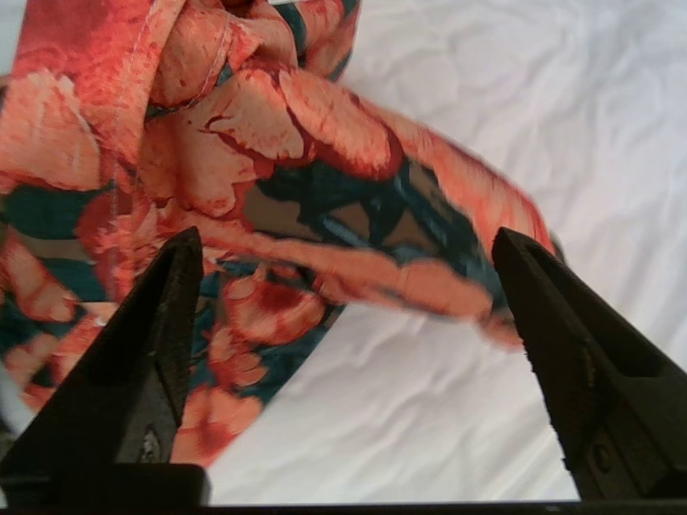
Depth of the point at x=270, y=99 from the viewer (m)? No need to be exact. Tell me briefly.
Around 0.14 meters.
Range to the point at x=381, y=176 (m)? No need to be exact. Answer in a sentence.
I'd say 0.15 meters.
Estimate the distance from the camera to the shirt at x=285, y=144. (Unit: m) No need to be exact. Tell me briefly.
About 0.14 meters.
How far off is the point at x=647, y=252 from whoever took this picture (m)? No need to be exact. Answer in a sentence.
It's about 0.50 meters away.
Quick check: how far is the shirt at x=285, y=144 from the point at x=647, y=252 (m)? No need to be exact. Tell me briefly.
roughly 0.49 meters
